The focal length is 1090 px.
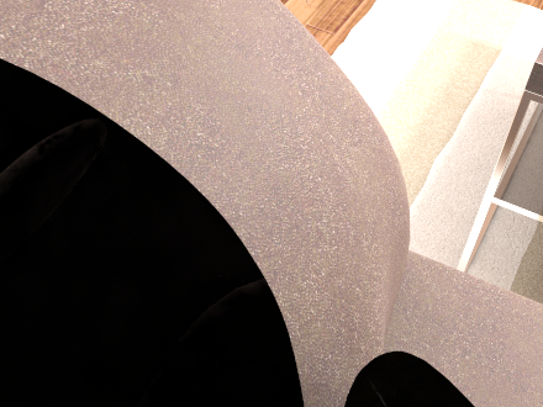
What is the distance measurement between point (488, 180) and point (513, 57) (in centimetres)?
57

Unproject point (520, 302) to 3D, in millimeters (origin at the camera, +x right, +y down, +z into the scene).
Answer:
(301, 120, 1381)

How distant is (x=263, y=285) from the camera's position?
1309 mm

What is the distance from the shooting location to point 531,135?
219 cm

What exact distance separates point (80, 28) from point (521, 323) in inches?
27.1

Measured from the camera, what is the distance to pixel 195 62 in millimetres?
965

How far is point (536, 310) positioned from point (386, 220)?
335mm

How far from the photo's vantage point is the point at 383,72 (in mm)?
2786

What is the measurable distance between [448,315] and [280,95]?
435 mm

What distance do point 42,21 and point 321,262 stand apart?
31 cm

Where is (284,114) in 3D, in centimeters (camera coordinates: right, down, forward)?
(1, -8, 100)

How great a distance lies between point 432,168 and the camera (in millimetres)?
2500

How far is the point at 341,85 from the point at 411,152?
1392 mm

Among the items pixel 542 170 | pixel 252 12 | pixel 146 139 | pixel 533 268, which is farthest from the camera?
pixel 533 268

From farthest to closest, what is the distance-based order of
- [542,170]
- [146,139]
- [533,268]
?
[533,268] → [542,170] → [146,139]

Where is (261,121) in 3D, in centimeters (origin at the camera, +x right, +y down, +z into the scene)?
(-1, -7, 97)

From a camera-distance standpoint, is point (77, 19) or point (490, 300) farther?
point (490, 300)

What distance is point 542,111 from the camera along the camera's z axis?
2.26m

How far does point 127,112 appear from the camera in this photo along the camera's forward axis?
2.86 ft

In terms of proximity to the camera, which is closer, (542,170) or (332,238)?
(332,238)

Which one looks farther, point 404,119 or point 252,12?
point 404,119

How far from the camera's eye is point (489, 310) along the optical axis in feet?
4.43

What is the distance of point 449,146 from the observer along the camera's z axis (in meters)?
2.58
